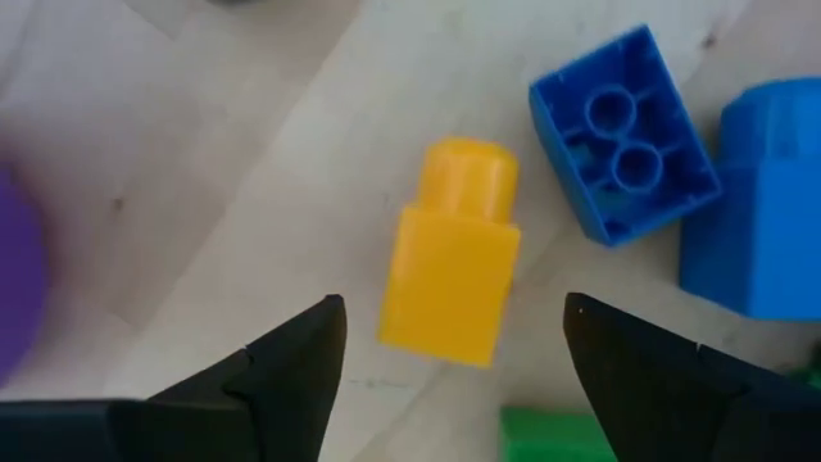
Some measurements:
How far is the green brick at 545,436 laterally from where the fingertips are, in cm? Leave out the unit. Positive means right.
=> 3.0
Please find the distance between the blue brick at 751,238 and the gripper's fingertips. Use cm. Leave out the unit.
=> 7.7
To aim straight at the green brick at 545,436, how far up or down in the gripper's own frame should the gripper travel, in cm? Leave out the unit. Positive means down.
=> 4.4
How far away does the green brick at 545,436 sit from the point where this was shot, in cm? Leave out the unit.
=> 12.4
